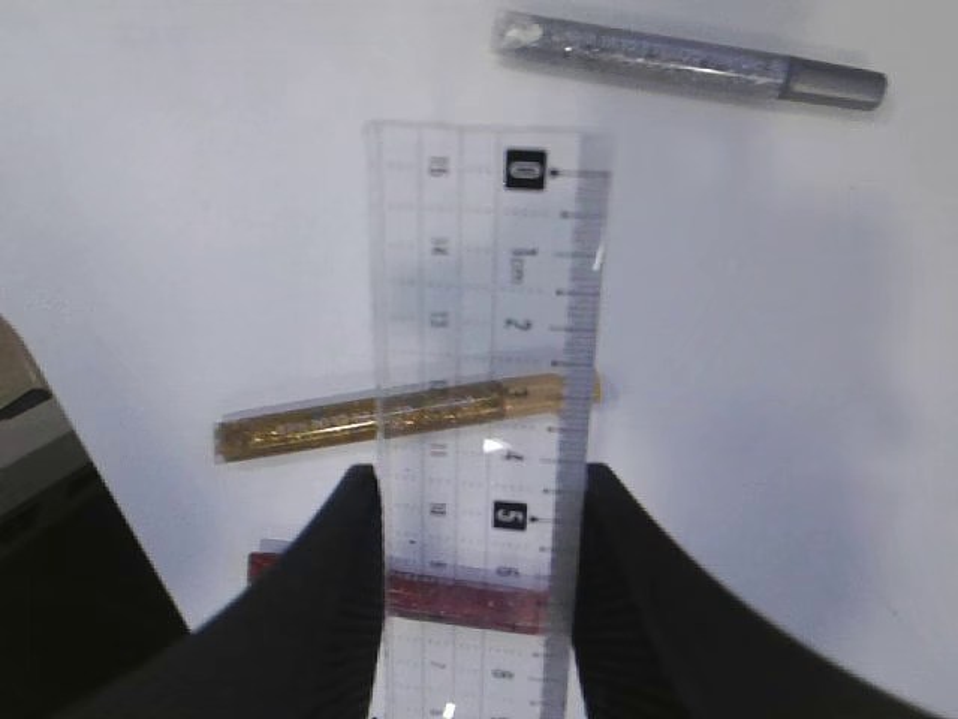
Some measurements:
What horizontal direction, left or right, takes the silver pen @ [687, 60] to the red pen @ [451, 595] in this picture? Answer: left
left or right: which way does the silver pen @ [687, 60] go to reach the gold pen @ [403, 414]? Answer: left
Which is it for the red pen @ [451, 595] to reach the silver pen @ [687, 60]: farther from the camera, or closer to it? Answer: farther
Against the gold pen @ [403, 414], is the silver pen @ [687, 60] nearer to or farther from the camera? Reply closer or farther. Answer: farther
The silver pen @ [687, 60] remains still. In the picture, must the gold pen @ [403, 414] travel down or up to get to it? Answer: up
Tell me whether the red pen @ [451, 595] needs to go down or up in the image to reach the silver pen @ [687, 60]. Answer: up
